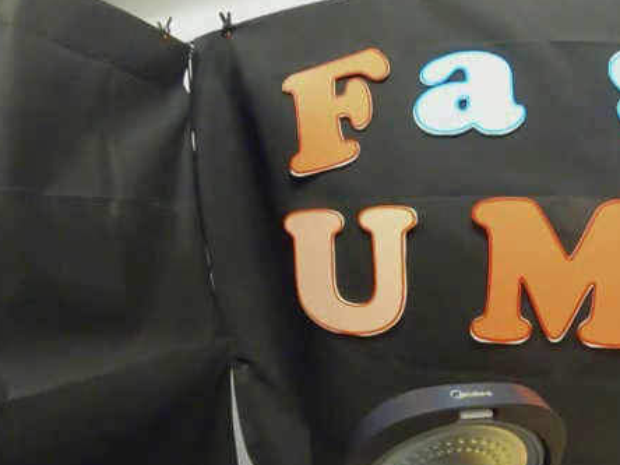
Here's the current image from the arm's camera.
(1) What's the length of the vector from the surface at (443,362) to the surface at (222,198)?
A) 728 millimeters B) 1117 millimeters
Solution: A
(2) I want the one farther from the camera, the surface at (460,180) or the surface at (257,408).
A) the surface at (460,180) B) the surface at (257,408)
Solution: B
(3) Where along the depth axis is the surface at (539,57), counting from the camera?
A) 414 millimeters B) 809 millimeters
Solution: B
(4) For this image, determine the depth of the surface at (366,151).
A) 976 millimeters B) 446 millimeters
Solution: A
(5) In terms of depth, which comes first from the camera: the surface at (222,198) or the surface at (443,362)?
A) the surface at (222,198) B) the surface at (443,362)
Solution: B
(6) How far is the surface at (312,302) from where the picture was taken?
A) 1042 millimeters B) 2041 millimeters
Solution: A
